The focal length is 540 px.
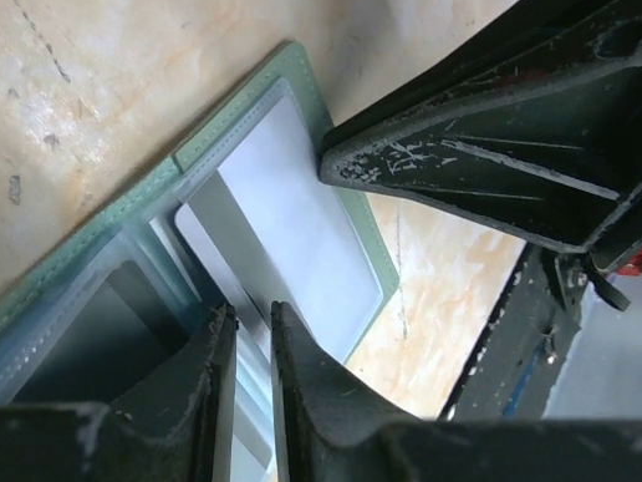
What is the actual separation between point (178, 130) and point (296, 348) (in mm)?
64

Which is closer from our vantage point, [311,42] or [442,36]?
[311,42]

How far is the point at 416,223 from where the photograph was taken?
23.1cm

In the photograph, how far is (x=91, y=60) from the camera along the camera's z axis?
4.46 inches

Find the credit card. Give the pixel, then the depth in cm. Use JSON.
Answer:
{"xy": [301, 222], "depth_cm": 16.9}

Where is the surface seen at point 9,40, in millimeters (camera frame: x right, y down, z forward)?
(-62, -40, 100)

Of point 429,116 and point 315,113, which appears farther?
point 315,113

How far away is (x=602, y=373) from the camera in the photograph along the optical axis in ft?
1.62

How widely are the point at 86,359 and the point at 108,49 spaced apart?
71 mm

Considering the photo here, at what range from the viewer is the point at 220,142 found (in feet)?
0.46

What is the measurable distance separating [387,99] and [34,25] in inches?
3.65

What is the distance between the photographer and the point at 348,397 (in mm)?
84

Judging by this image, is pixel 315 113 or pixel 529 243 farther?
pixel 529 243

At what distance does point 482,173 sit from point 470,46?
36 mm

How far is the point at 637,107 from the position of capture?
0.473ft

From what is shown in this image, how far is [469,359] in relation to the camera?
0.971ft

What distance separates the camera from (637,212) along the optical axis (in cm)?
15.1

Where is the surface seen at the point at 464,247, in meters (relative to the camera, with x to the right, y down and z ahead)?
(0.068, 0.003, 0.268)
